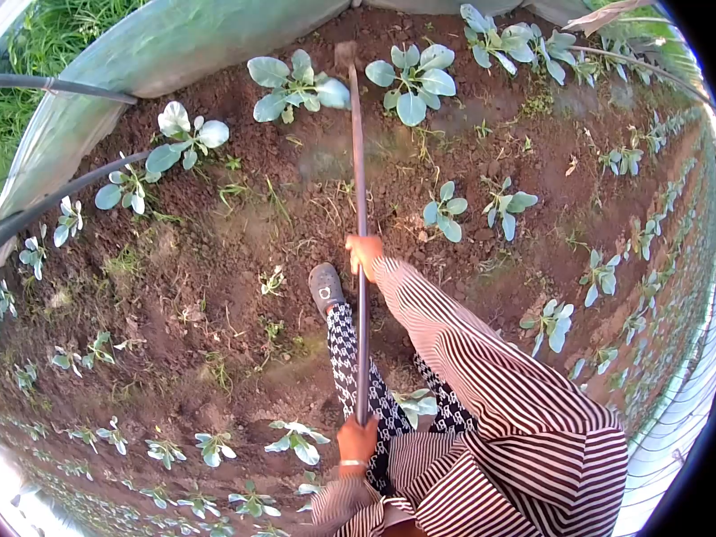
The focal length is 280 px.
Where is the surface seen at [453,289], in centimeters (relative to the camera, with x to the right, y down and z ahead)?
(40.2, 8.9, 110.5)

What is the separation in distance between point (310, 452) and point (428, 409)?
511 millimetres

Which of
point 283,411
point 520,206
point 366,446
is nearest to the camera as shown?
point 366,446

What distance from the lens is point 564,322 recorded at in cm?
100.8

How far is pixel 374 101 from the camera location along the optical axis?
2.786 feet

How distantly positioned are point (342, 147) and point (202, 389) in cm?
119.9

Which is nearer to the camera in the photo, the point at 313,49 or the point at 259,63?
the point at 259,63

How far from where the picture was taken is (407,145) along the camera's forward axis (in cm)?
94.1

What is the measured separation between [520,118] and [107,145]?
1.72 m

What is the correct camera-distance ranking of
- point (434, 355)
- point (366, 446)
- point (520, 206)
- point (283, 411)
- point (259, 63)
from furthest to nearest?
point (283, 411) → point (520, 206) → point (259, 63) → point (366, 446) → point (434, 355)

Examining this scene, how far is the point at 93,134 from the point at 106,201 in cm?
32.4

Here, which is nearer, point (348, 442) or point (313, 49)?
point (348, 442)

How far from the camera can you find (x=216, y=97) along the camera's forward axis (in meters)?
0.71

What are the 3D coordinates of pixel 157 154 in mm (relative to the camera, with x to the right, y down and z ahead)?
(-594, -345, 609)

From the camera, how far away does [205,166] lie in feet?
2.65

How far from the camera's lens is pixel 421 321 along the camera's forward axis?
1.262ft

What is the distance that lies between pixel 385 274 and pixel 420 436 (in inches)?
15.86

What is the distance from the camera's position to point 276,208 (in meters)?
0.92

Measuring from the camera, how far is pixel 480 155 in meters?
0.93

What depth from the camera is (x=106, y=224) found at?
72.4 centimetres

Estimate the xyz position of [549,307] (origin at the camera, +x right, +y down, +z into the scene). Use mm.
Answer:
(841, 177, 974)

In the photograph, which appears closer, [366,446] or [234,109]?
[366,446]

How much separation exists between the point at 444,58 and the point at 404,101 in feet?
0.72
